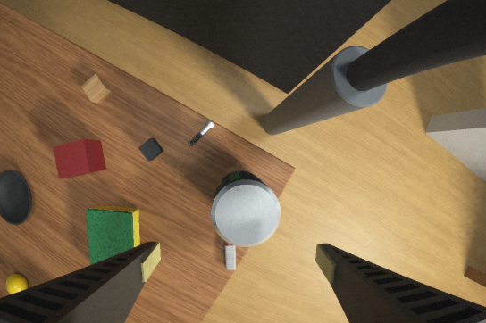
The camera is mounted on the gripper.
fingertip-to-sponge at pixel (x=111, y=231) lateral offset (centimeters)	16.6 left
finger alignment to the bolt (centimeters)	4.7 left, 7.2 up
the can distance (gripper tips) (centimeters)	11.5
lateral correction for the plug (centimeters)	1.2 left
